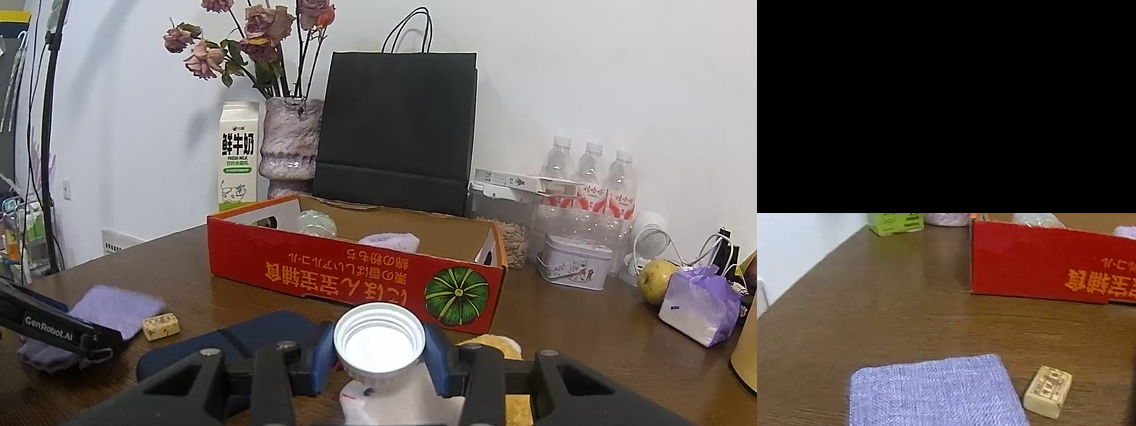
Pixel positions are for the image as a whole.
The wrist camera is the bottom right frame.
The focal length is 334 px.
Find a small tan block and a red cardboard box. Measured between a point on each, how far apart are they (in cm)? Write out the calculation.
Small tan block: pixel (1048, 391), depth ~ 18.5 cm
Red cardboard box: pixel (1087, 268), depth ~ 27.4 cm
Gap across the image ~ 11.7 cm
Depth gap = 27.4 - 18.5 = 8.9 cm
Total distance = sqrt(gap across the image**2 + depth gap**2) = sqrt(11.7**2 + 8.9**2) = 14.7 cm
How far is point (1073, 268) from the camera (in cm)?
27.7
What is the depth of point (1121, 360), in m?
0.23
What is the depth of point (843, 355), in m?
0.23
